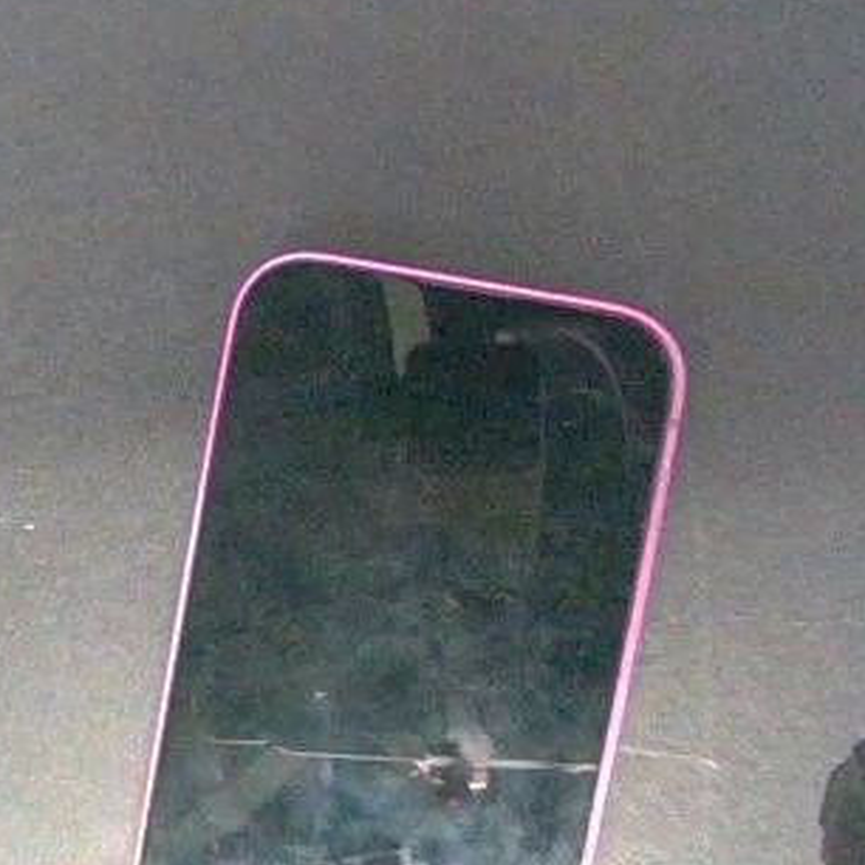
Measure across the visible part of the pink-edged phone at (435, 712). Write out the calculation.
Real size: about 7.4 cm
Endpoints: (168, 664), (616, 745)
Size in pixels = sqrt((616 - 168)^2 + (745 - 664)^2) = 455 px
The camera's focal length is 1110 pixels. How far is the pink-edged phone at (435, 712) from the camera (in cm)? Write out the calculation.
Depth = focal length * real size / size in pixels = 1110 * 7.4 / 455 = 18.1 cm
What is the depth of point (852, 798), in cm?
9.1
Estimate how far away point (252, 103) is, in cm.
18.5
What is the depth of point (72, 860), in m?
0.19
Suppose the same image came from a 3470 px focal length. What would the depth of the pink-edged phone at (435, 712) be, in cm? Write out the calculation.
Depth = focal length * real size / size in pixels = 3470 * 7.4 / 455 = 56.4 cm
